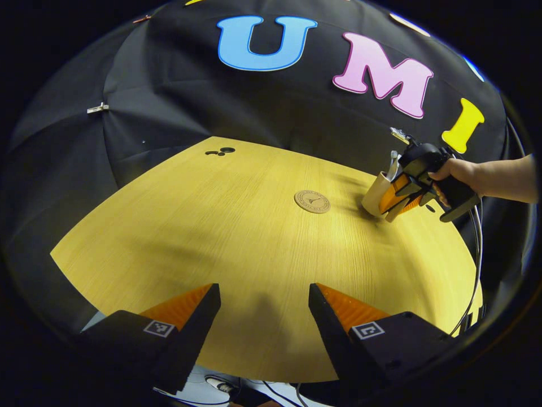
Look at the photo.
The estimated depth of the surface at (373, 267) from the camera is 28.0 cm.
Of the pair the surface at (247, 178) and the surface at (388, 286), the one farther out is the surface at (247, 178).
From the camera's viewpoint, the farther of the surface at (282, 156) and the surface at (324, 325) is the surface at (282, 156).
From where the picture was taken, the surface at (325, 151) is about 65.0 cm away.
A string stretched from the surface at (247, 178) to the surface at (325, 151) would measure 36.4 cm.
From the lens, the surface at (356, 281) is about 24.9 cm away.
